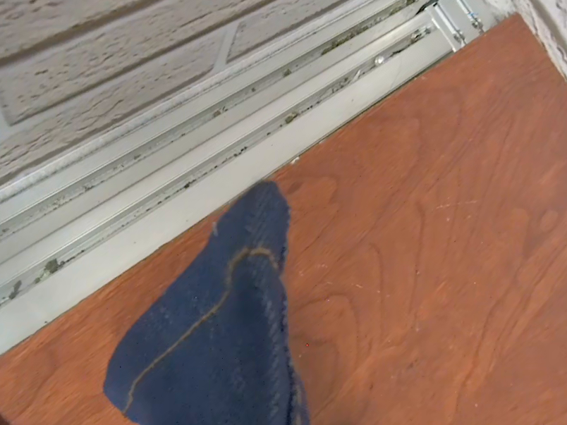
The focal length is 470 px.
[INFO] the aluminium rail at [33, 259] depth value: 26.7 centimetres.
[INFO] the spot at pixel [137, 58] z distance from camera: 27.4 centimetres.
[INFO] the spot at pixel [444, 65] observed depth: 39.9 centimetres.
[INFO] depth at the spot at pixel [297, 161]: 31.8 centimetres.
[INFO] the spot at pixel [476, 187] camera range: 36.5 centimetres.
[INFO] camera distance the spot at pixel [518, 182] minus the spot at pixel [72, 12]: 16.9 centimetres.
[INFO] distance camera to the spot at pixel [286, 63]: 38.7 centimetres.
